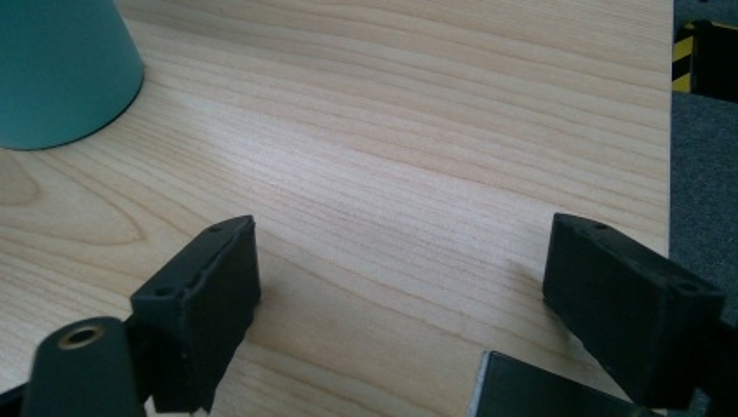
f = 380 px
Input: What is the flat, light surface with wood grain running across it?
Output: A wooden tabletop
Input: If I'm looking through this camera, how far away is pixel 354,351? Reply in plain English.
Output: Somewhere near 98 millimetres.
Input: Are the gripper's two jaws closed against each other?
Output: No, the jaws are apart with a gap between them.
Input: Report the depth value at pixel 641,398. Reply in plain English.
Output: That's 64 millimetres.
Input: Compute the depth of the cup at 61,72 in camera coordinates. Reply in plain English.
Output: Roughly 114 millimetres.
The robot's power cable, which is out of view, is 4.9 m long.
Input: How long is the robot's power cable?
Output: The robot's power cable is 4.9 m long.
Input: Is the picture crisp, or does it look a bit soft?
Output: The picture looks a bit soft and grainy.
